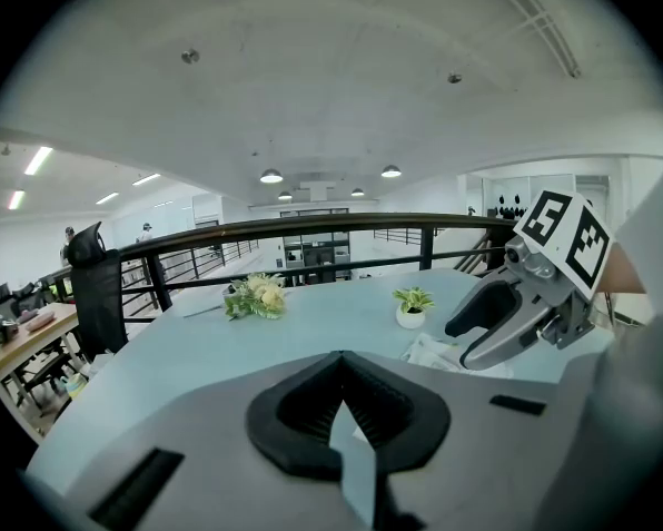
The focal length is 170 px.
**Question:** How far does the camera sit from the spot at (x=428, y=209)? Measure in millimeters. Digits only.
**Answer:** 4124

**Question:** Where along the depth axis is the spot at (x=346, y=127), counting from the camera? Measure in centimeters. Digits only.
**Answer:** 327.8

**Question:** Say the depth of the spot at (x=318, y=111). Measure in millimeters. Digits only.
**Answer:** 2723

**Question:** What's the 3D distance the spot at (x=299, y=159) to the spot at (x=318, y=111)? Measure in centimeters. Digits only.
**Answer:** 185.3

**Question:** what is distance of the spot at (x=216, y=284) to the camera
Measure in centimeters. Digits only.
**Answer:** 67.6

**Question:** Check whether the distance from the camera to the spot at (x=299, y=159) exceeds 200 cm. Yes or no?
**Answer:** Yes

